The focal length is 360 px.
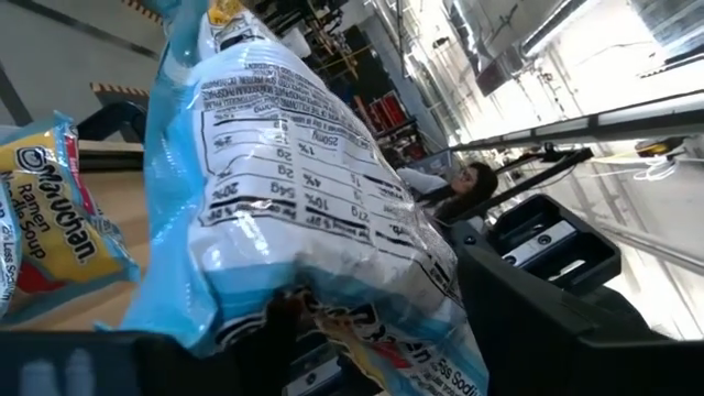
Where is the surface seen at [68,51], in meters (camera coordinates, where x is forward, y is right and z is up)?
(1.757, -1.424, 0.748)

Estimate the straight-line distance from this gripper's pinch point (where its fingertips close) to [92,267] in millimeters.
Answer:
241

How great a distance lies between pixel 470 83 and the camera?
467.3 cm

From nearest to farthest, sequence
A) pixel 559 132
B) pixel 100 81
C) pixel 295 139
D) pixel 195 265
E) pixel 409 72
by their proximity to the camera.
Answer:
pixel 195 265 < pixel 295 139 < pixel 100 81 < pixel 559 132 < pixel 409 72

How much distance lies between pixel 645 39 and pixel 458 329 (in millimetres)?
3099

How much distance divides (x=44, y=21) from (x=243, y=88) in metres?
2.34

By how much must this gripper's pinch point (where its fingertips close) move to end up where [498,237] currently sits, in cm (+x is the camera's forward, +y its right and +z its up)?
(9.0, 7.1, -0.1)

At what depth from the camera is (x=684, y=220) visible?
2853 mm

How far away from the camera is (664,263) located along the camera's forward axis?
10.671 feet

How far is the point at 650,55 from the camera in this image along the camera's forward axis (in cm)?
233.1

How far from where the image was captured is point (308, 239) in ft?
0.23

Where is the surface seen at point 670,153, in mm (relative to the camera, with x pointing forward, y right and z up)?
(2530, 2269, 343)

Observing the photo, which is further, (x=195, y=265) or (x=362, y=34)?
(x=362, y=34)

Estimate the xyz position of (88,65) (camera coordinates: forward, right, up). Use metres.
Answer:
(1.832, -1.382, 0.706)

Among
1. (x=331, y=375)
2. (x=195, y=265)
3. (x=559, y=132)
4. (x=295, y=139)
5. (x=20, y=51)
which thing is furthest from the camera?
(x=559, y=132)

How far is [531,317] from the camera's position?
0.07 m

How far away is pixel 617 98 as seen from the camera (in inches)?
107.57

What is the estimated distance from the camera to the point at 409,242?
9.0 cm

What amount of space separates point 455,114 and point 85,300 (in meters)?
4.89

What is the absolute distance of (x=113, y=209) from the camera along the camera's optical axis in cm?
40.6

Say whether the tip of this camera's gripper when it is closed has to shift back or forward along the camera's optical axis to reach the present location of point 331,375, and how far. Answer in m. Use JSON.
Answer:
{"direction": "forward", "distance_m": 0.071}

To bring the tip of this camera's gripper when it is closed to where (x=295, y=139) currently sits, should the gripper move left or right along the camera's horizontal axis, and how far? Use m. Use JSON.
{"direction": "left", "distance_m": 0.024}

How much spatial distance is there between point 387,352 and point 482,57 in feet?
16.74

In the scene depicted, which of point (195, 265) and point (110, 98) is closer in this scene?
point (195, 265)

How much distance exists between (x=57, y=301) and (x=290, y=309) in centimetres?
26.4

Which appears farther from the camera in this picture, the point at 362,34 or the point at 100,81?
the point at 362,34
